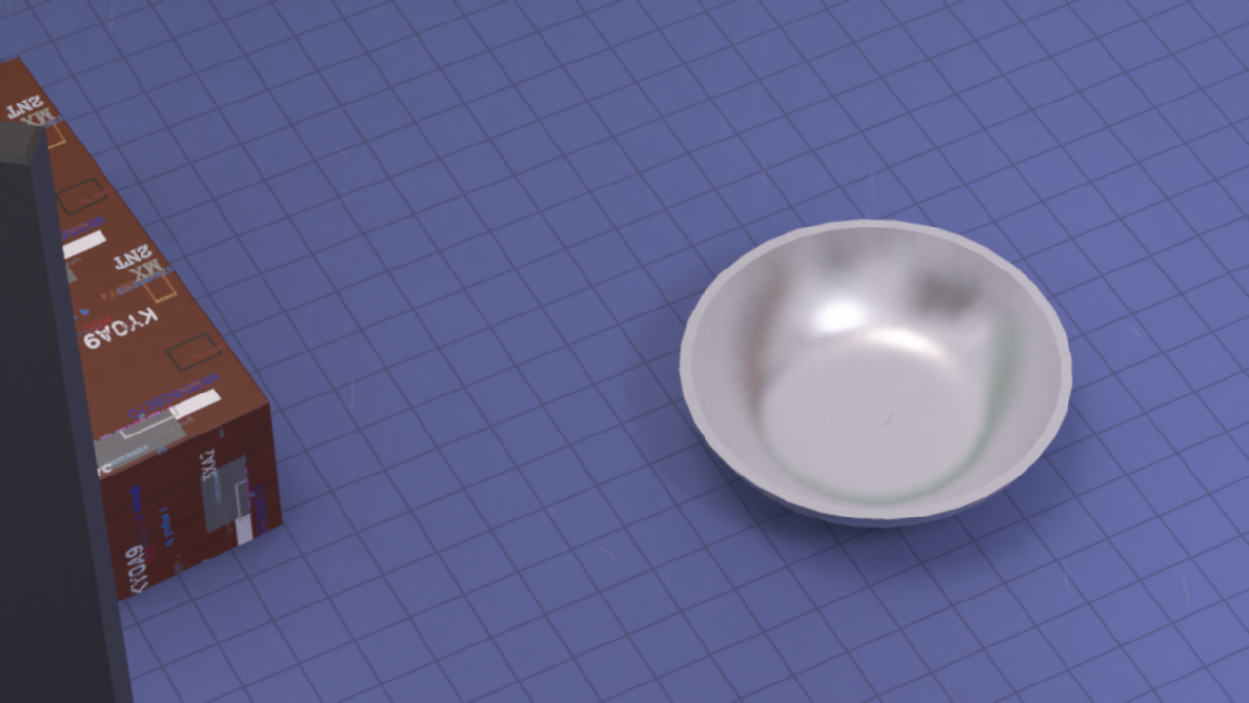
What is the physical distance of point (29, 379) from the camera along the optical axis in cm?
67.7

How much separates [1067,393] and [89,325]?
10.21 inches

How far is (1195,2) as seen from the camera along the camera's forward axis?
1.299 meters

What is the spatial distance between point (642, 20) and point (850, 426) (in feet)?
0.553

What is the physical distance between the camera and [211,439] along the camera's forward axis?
1131 millimetres

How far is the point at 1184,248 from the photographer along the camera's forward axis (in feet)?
4.056

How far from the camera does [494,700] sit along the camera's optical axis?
113.6cm

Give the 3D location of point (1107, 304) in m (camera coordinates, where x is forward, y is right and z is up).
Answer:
(1.223, 0.135, 0.013)

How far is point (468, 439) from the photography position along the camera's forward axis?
1193mm

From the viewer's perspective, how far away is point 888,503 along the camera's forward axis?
1172 mm

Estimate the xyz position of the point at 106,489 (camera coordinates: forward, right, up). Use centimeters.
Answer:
(112.1, -13.2, -3.5)

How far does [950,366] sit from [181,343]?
21.3 cm

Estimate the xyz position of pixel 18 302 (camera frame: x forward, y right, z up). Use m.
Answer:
(0.663, -0.092, 0.007)

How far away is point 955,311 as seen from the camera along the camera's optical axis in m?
1.204

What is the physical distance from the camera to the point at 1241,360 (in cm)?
120.9

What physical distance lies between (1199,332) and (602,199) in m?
0.173

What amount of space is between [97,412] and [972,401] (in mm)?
239

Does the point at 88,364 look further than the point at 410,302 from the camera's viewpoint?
No

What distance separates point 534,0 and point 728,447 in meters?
0.197
